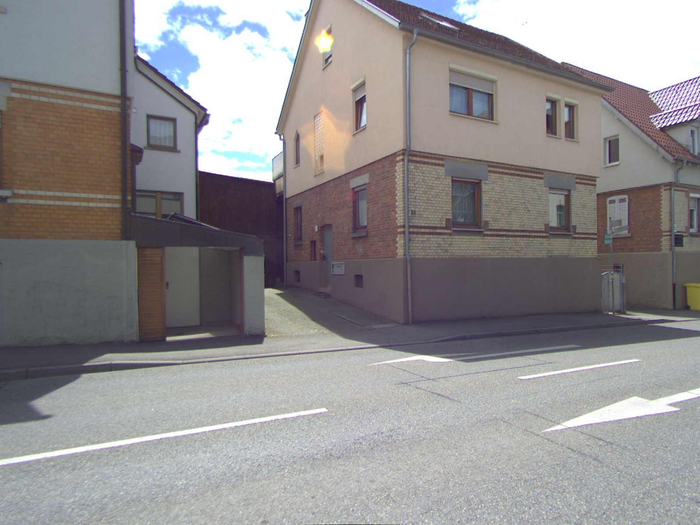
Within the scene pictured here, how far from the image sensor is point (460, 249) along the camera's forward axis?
12.4 metres

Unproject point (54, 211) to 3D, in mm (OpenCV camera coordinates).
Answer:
(-5276, -870, 7791)

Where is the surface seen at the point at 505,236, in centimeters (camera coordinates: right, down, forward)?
(482, -76, 1327)

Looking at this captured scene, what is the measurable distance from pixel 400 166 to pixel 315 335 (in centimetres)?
502

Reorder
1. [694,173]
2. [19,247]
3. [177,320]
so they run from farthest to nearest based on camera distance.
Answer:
1. [694,173]
2. [177,320]
3. [19,247]

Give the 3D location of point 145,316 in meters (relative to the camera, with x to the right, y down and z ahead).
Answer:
(-4.05, 1.03, 8.58)

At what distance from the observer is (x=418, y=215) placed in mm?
11674

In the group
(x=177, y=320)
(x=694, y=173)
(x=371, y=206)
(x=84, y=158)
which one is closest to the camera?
(x=84, y=158)

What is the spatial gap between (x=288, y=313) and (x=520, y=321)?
6277 mm

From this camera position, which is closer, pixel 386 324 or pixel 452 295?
pixel 386 324

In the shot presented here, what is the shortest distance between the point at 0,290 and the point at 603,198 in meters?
22.1

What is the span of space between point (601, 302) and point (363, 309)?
9.36 metres

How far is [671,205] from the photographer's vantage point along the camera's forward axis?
18007 millimetres

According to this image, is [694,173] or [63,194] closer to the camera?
[63,194]

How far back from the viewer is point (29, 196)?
7671mm

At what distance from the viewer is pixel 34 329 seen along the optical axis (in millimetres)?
7646

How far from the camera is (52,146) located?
307 inches

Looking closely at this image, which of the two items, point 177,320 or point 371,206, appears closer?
point 177,320

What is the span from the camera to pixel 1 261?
24.3 feet

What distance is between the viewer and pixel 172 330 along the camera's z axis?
9.64 metres

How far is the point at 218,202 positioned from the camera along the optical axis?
1960 cm

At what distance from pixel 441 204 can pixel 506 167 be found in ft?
9.70

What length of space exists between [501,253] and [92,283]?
35.3 ft
